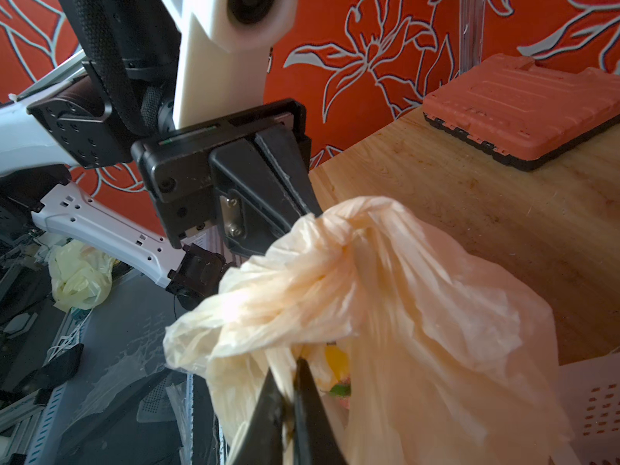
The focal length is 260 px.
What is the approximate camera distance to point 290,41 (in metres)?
0.564

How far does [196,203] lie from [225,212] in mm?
16

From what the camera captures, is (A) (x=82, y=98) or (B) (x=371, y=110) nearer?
(A) (x=82, y=98)

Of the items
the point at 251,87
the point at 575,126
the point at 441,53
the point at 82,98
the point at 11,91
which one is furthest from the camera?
the point at 441,53

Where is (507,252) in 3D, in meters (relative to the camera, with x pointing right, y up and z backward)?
(0.279, -0.026, -0.395)

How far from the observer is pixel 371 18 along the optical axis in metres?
0.589

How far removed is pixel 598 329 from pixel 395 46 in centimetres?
62.6

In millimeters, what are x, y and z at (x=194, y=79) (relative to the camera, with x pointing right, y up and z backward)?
(-52, 64, -112)

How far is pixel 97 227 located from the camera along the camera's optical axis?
34.1 cm

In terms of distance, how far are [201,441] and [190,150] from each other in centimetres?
43.1

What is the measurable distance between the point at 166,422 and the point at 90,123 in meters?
0.439

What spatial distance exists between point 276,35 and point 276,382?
12.0 cm

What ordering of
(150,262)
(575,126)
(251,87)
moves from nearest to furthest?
1. (251,87)
2. (150,262)
3. (575,126)

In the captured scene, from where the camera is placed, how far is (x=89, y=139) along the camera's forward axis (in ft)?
0.663

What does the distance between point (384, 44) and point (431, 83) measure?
7.32 inches

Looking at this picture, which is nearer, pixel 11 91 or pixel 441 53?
pixel 11 91

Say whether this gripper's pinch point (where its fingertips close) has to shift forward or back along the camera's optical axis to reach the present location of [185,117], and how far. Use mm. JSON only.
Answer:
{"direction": "forward", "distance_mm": 26}

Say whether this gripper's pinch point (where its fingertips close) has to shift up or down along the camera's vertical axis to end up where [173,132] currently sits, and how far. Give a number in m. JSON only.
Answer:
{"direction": "up", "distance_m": 0.094}

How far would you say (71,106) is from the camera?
18.7cm

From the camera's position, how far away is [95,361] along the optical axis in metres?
0.560

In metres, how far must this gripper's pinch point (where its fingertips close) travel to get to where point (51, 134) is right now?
0.286

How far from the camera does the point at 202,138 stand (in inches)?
4.68

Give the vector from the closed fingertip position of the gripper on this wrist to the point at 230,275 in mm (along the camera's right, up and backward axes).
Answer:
(-26, 32, -9)

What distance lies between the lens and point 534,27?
1.809ft

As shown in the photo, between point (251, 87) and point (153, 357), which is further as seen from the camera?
point (153, 357)

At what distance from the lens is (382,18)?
598 mm

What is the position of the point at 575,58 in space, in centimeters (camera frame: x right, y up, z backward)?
(49.0, 30.1, -51.7)
